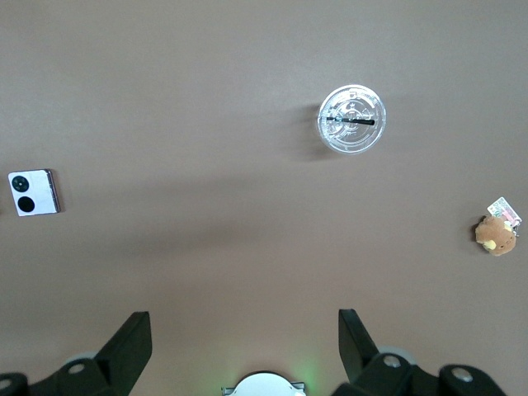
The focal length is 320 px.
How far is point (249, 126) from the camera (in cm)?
59.0
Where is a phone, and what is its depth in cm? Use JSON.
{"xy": [34, 191], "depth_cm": 59.7}
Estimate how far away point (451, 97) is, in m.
0.581
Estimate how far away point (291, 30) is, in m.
0.555
